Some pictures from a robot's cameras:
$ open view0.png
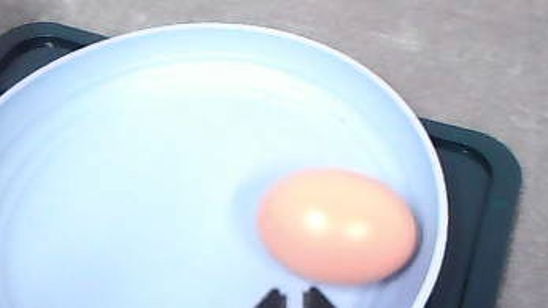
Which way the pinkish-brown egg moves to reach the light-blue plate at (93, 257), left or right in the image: left.
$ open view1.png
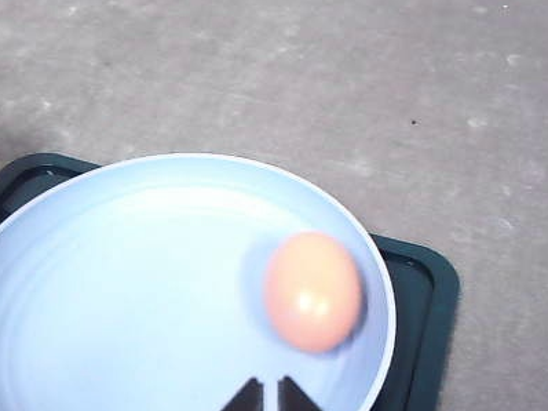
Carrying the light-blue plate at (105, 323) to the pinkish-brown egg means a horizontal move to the right in the frame.
